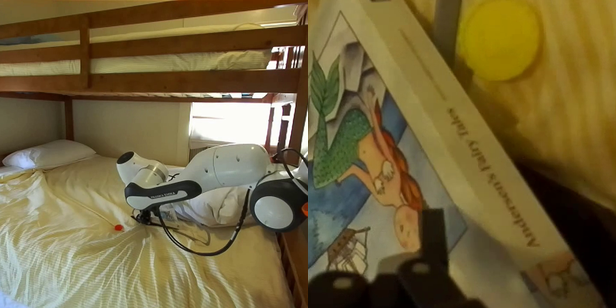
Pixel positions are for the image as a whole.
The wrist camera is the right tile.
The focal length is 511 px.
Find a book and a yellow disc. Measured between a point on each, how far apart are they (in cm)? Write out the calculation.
Book: at (450, 113), depth ≈ 17.3 cm
Yellow disc: at (501, 37), depth ≈ 19.1 cm
Gap in the image plane ≈ 3.7 cm
Depth gap = 19.1 - 17.3 = 1.8 cm
Straight-line distance = sqrt(gap in the image plane^2 + depth gap^2) = sqrt(3.7^2 + 1.8^2) = 4.1 cm
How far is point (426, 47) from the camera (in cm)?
18.6
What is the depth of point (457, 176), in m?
0.163
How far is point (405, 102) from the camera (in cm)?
17.8
